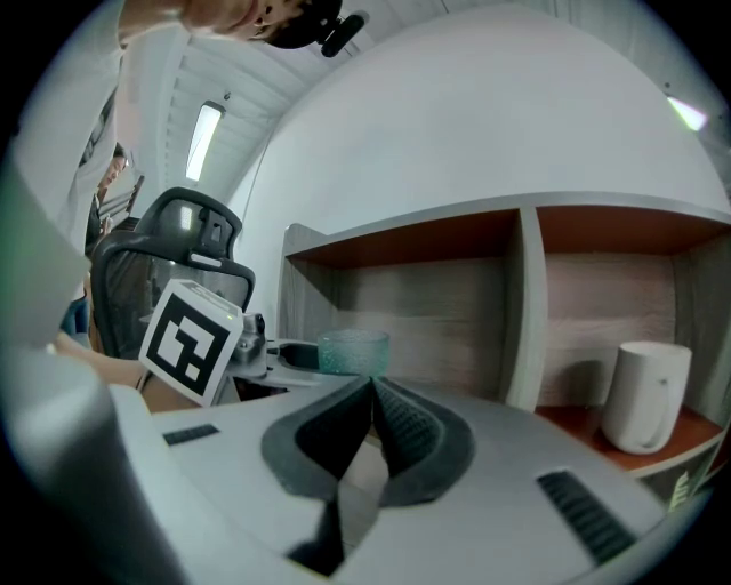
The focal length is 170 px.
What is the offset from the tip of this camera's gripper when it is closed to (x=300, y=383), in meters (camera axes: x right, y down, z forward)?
(-0.041, 0.013, 0.002)

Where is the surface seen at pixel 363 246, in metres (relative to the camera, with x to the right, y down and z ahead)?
(-0.006, -0.054, 0.208)

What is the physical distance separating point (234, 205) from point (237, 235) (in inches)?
56.29

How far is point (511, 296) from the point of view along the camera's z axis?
15.5 centimetres

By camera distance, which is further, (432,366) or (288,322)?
(288,322)

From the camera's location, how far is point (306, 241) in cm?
29.3

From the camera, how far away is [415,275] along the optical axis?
0.896 ft

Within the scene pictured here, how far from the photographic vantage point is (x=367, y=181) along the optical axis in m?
0.359

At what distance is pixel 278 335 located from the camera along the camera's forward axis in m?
0.253

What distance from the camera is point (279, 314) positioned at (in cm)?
25.4

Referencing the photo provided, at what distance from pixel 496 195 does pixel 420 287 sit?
0.614ft

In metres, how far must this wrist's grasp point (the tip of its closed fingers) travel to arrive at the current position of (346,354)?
0.045

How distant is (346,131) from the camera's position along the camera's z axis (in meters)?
0.436

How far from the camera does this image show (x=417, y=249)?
20.9 centimetres

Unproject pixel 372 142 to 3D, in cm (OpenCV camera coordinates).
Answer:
(1.2, -38.2, 36.4)

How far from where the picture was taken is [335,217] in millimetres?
407

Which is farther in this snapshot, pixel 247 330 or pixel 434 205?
pixel 434 205

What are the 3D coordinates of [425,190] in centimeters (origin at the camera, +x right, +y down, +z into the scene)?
(10.2, -18.0, 27.6)

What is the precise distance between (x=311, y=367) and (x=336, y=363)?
51 mm

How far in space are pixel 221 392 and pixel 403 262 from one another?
0.272 metres

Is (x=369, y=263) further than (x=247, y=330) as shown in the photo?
Yes

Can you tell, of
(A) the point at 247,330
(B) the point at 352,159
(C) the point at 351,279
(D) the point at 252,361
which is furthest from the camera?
(B) the point at 352,159

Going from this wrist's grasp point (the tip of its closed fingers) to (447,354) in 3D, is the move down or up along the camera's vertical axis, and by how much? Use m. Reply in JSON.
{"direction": "down", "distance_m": 0.041}

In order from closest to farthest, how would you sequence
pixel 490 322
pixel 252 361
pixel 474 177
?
pixel 252 361, pixel 490 322, pixel 474 177

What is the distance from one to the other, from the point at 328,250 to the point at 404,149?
0.294 m

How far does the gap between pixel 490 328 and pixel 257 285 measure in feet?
2.596

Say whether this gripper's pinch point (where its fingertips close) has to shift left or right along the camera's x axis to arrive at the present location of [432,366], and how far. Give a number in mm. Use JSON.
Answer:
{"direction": "right", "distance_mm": 104}
